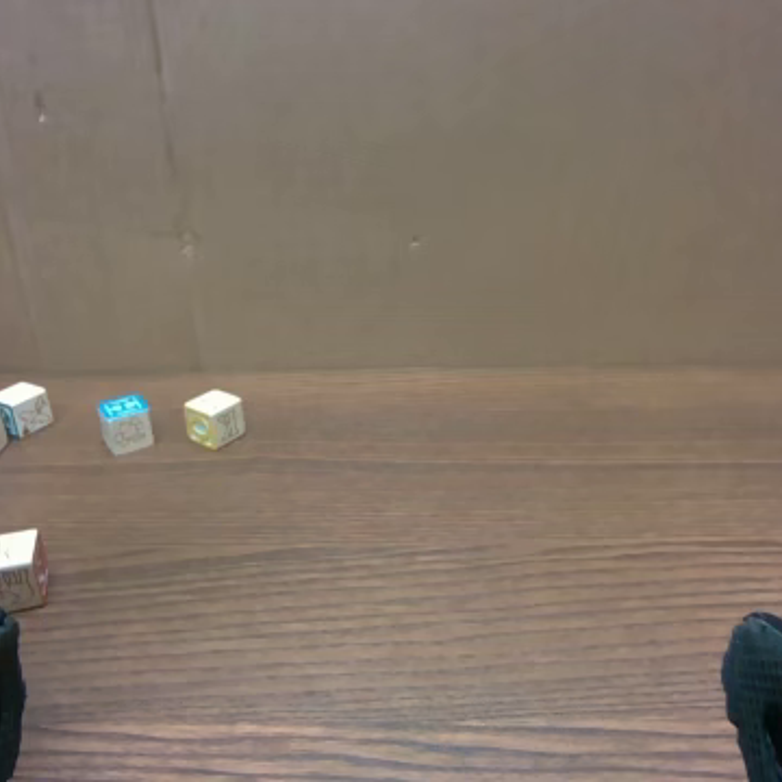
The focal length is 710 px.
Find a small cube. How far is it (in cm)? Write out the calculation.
Position in the image: (213, 415)
Endpoints: (208, 393), (220, 446)
Span in the image = √((220 - 208)² + (446 - 393)²) = 54 px
Physical span ≈ 3.9 cm
Distance = focal length × physical span / span in the image = 710 × 3.9 / 54 = 51.3 cm
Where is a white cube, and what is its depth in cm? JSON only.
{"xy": [20, 402], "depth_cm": 52.4}
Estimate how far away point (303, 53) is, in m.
0.532
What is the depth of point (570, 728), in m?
0.293
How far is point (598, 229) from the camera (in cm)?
58.8
